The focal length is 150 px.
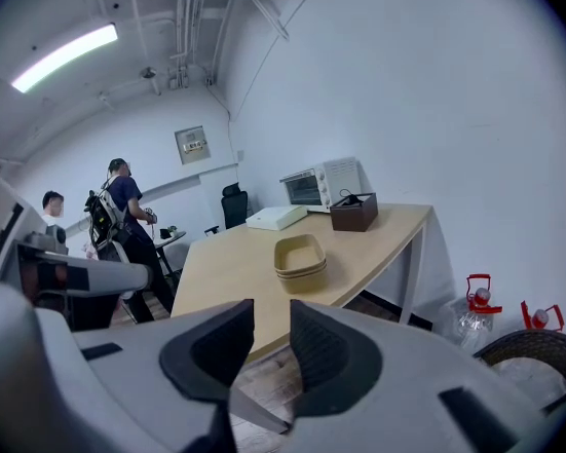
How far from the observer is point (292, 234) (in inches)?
27.04

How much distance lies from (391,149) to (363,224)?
442 millimetres

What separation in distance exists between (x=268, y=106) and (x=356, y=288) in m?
1.658

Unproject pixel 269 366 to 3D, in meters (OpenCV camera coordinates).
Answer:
(-0.064, 0.847, 0.752)

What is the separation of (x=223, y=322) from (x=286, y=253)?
409mm

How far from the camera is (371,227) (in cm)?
54.0

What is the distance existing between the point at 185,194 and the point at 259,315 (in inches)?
100.30

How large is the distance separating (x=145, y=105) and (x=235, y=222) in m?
2.584

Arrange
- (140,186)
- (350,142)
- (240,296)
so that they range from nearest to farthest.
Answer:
(240,296), (350,142), (140,186)

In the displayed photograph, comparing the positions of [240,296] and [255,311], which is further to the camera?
[240,296]

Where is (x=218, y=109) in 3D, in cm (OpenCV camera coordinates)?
(-110.7, -207.5, 219.0)

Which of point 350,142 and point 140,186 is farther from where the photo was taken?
point 140,186

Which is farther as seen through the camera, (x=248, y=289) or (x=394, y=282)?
(x=394, y=282)

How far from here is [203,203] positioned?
236.2 cm

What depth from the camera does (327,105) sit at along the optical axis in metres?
0.797

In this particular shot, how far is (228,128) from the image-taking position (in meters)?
2.340

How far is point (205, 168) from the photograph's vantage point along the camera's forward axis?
7.454ft

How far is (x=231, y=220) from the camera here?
2.267 m

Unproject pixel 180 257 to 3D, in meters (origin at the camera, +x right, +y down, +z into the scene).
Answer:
(-1.710, 0.528, 2.250)

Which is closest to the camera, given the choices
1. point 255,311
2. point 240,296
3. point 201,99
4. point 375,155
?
point 255,311

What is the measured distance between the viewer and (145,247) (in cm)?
95.1

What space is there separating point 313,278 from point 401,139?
0.727m

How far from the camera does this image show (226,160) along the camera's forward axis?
241.3 centimetres
